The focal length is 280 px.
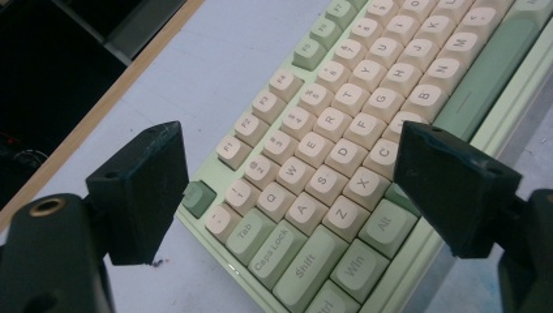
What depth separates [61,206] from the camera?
6.6 centimetres

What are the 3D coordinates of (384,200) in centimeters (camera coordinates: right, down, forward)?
(5.2, 2.1, 13.6)

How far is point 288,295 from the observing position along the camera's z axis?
13.0cm

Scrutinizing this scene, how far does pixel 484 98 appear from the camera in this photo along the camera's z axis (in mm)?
135

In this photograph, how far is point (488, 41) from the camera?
15.1cm

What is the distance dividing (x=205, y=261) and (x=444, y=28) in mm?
209

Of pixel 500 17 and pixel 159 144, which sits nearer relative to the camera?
pixel 159 144

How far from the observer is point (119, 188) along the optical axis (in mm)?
68

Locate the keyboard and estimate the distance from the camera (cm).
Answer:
(326, 162), 15.7 cm

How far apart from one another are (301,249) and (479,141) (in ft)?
0.325

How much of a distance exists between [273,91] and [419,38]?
0.094 metres

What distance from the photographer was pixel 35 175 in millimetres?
403

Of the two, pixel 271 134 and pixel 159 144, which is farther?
pixel 271 134

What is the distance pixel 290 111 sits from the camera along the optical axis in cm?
17.5

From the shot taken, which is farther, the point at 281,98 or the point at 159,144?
the point at 281,98

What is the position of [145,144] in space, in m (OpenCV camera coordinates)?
(-0.039, -0.004, 0.084)

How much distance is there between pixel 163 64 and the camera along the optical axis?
353 millimetres

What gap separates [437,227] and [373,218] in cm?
5.0
